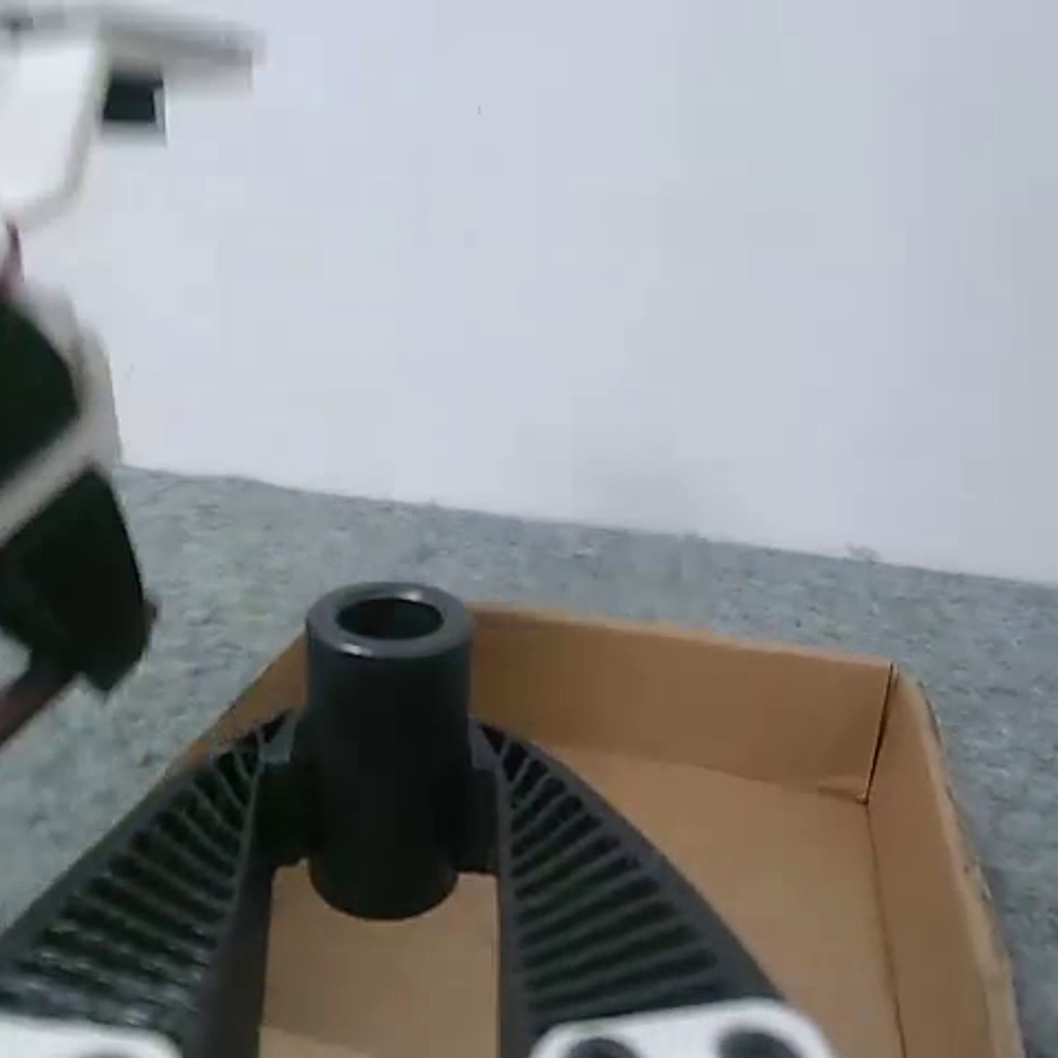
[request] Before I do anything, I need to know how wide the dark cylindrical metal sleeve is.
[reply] about 19 mm
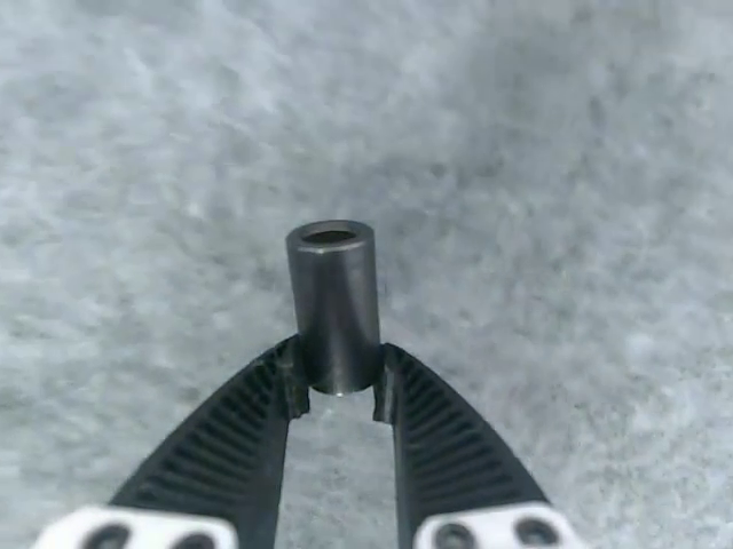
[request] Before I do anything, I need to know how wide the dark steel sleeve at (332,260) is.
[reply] about 17 mm
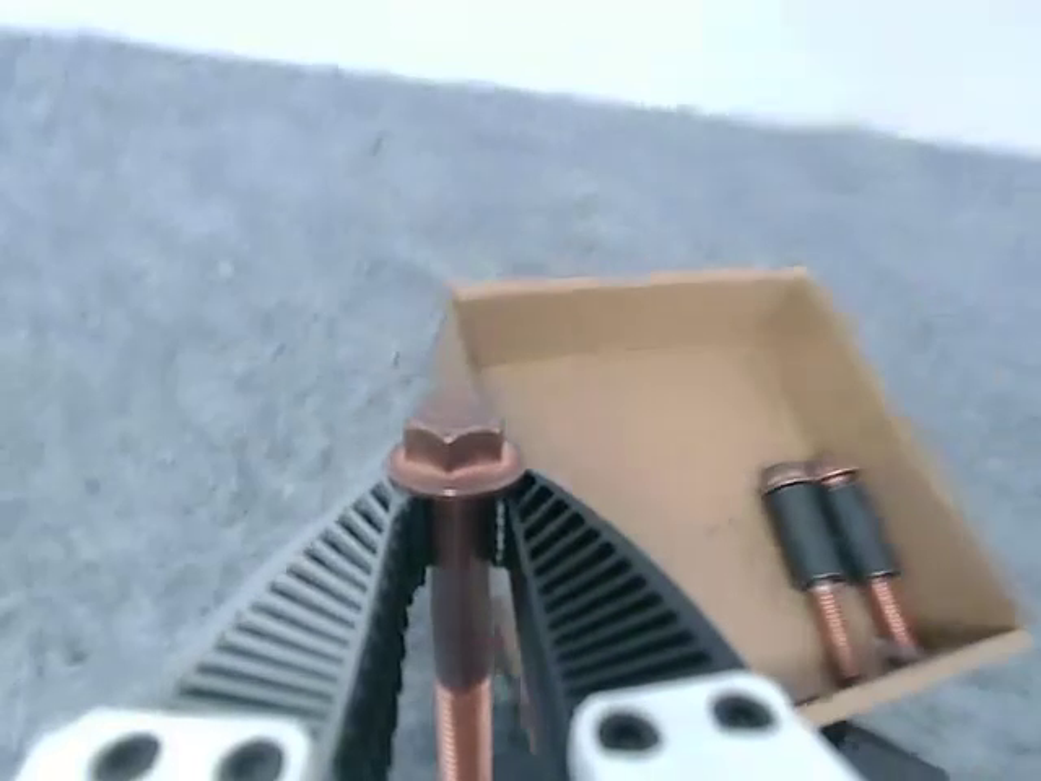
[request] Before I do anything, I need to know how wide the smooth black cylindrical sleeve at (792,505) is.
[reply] about 17 mm
